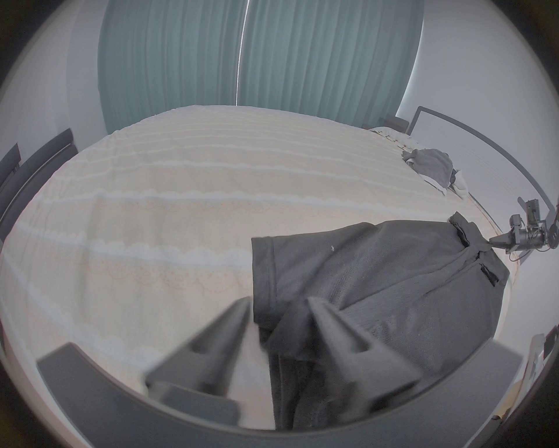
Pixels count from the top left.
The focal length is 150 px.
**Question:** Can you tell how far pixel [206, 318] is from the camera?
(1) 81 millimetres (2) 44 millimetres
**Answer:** (1) 81 millimetres

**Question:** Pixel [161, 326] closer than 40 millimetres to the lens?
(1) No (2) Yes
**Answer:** (1) No

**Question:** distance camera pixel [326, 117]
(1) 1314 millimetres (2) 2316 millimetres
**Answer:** (1) 1314 millimetres

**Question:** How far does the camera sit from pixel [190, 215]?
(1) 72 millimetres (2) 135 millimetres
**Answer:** (2) 135 millimetres

